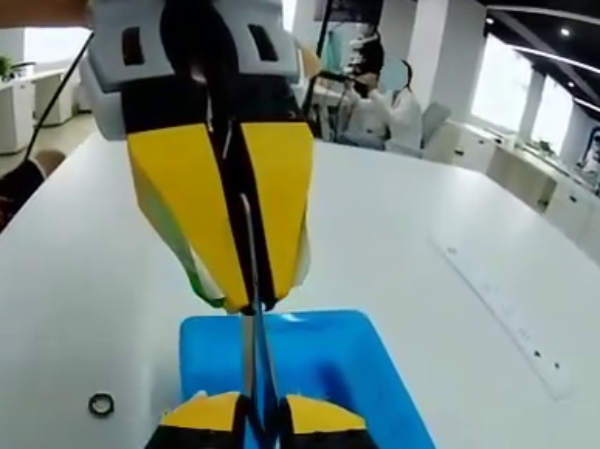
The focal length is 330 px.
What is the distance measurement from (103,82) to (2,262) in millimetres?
302

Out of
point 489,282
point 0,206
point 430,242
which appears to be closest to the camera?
point 489,282

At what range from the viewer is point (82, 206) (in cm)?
35.6

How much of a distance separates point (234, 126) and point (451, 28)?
4493mm

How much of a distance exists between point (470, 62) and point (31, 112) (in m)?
5.283

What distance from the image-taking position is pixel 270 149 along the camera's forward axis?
8.6 centimetres

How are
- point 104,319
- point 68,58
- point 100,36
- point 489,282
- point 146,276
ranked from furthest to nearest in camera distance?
point 68,58
point 489,282
point 146,276
point 104,319
point 100,36

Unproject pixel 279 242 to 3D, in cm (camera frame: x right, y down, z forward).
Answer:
(-0.5, 0.4, 7.9)

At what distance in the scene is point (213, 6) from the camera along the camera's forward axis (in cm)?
10.8

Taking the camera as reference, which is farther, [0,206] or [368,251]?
[0,206]

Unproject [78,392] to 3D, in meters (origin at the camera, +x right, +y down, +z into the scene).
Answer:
(-0.144, 0.110, 0.158)

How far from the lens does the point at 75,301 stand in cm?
22.6

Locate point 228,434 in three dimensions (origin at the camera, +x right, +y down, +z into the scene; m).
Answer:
(-0.018, 0.056, 0.073)

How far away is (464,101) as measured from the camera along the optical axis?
12.670 feet

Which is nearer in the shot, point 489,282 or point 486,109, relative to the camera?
point 489,282

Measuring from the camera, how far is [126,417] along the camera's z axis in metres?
0.157

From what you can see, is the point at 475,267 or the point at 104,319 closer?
the point at 104,319

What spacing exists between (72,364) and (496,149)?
10.717 ft

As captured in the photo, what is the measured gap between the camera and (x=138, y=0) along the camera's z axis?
95 mm

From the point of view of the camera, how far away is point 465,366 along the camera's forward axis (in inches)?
10.00

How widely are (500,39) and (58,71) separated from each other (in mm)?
6241

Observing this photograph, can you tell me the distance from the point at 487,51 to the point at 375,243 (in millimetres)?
5210

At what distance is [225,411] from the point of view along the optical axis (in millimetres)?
85
